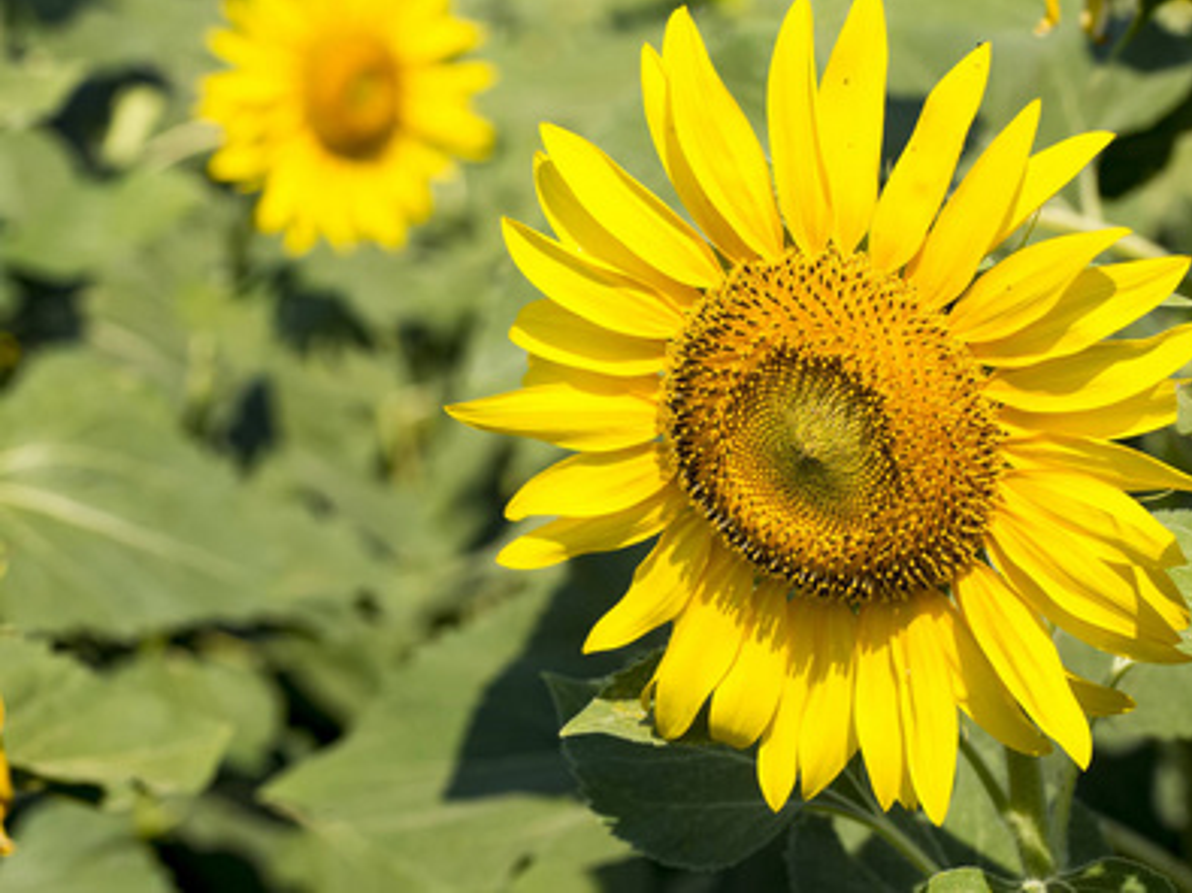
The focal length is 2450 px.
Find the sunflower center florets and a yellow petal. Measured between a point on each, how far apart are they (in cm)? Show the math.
Sunflower center florets: at (833, 428), depth ≈ 61.2 cm
Yellow petal: at (718, 140), depth ≈ 60.1 cm
Gap in the image plane ≈ 7.6 cm
Depth gap = 61.2 - 60.1 = 1.1 cm
Total distance = √(gap in the image plane² + depth gap²) = √(7.6² + 1.1²) = 7.7 cm
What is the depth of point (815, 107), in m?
0.591
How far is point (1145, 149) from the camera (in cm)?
82.6
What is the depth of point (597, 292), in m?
0.613
